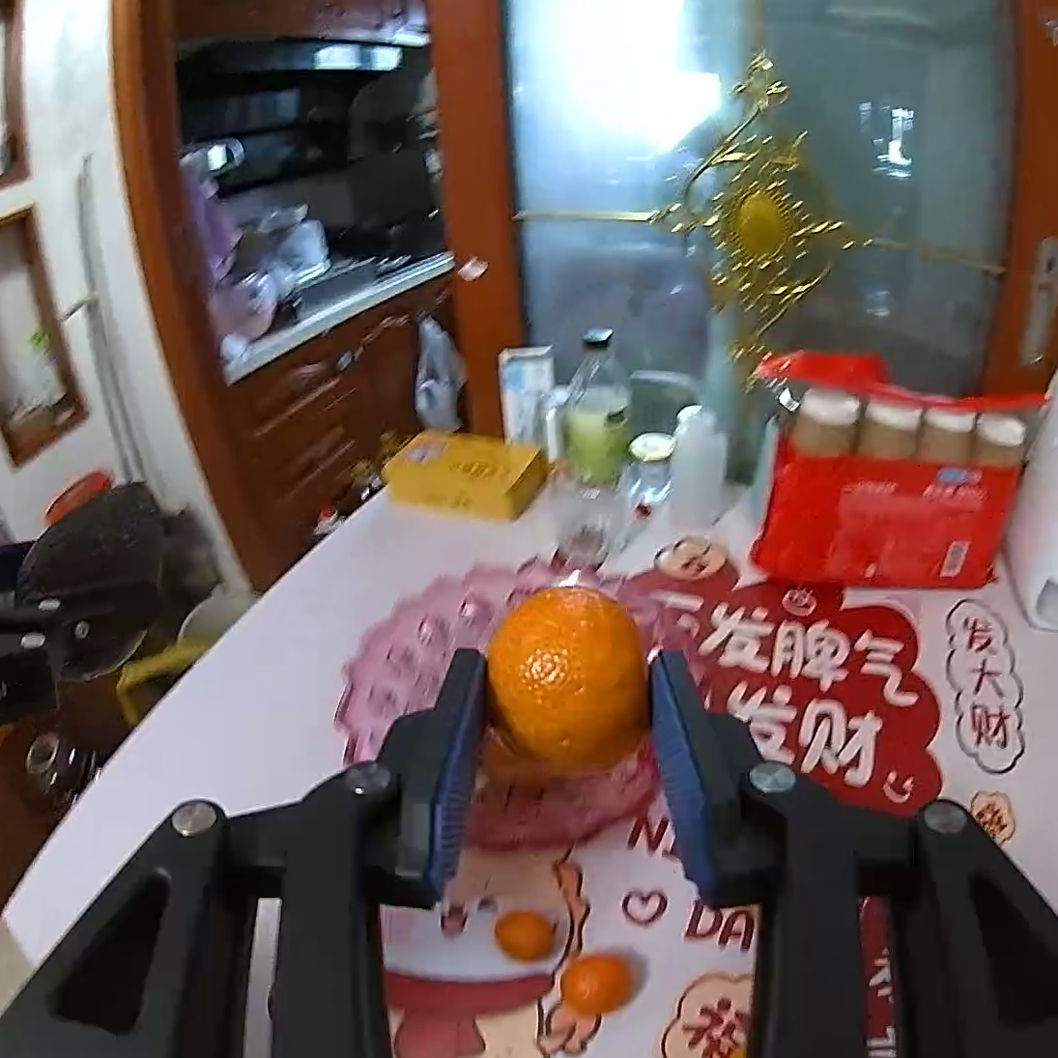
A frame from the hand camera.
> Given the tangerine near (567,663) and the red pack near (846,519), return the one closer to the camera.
The tangerine.
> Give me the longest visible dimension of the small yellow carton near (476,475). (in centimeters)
19.7 cm.
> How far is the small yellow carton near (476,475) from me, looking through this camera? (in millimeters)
700 mm.
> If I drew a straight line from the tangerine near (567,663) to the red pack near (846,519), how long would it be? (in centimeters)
49.5 cm.
